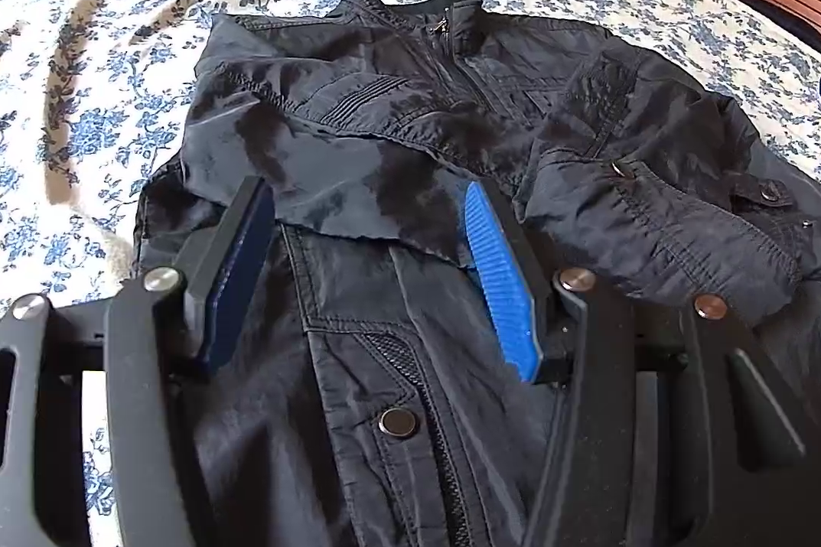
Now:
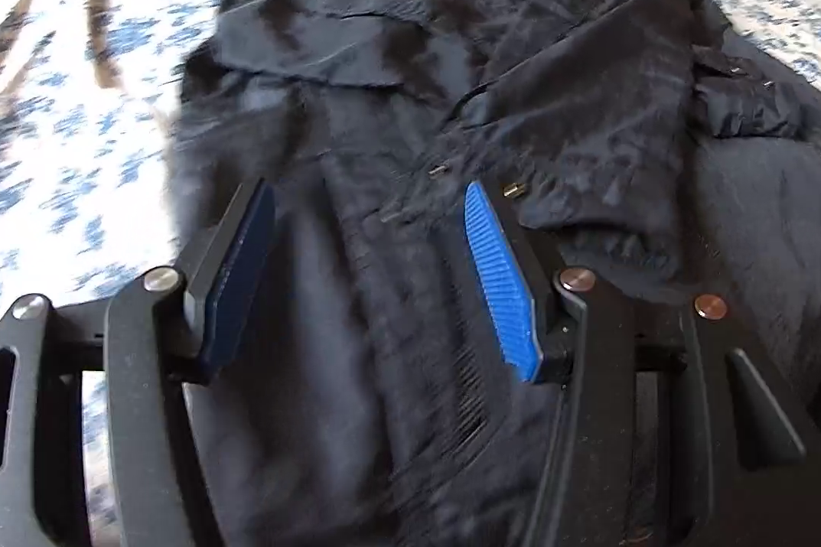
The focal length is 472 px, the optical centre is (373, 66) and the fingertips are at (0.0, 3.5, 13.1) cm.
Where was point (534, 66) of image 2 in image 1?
[553, 198]
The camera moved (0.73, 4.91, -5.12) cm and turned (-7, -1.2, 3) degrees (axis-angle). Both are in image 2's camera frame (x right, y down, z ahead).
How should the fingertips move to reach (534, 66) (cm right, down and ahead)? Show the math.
Match in image 1: (553, 198)
Lens distortion: too large to triangulate
Depth by eye ≈ 28.5 cm
Right of the camera ≈ 10.1 cm
Down from the camera ≈ 0.0 cm
From the fingertips = (right, down, depth) - fingertips = (10.1, 0.0, 28.5) - (0.0, 3.5, 13.1) = (10.1, -3.5, 15.4) cm
Between the fingers? no
